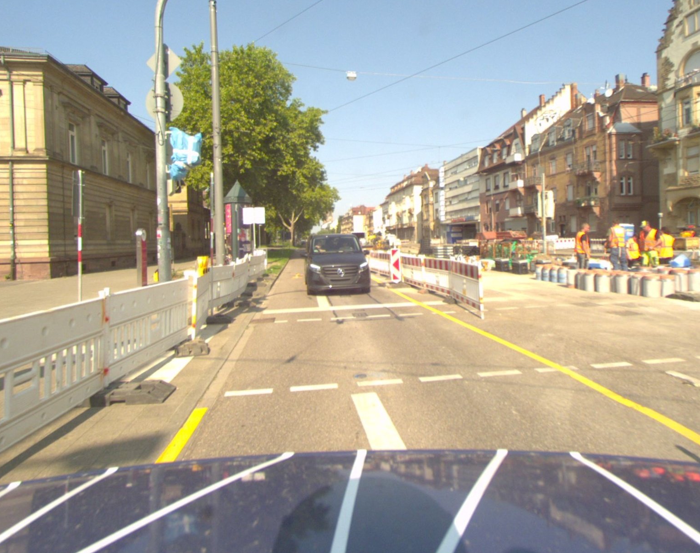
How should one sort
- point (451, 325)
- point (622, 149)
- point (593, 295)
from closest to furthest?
point (451, 325) → point (593, 295) → point (622, 149)

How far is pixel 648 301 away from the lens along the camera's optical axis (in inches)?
374

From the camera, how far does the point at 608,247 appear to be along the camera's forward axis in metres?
11.5

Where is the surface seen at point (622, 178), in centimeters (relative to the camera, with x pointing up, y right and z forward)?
(931, 2588, 3773)

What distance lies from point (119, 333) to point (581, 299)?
10.4 m

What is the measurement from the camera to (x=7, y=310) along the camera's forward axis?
36.0ft

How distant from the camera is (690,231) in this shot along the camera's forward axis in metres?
25.8

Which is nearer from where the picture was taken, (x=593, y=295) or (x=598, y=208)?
(x=593, y=295)

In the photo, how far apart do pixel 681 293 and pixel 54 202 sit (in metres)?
23.6

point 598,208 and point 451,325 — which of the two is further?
point 598,208

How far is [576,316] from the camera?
28.3ft

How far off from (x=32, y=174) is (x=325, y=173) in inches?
857

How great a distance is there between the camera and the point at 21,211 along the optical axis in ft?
60.5

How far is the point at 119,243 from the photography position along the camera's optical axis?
25.9m

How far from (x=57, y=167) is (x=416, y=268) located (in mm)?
17475

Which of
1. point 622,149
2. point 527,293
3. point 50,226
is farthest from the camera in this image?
point 622,149

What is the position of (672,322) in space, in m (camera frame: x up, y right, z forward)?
(-0.85, 6.11, 7.71)

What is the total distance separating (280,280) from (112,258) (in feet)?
40.9

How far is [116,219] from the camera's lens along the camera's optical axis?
84.8ft

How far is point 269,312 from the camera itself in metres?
10.4

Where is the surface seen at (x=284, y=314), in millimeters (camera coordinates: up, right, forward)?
(-871, -1543, 10200)

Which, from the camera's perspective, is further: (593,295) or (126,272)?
(126,272)

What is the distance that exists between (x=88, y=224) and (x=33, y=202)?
12.0 ft
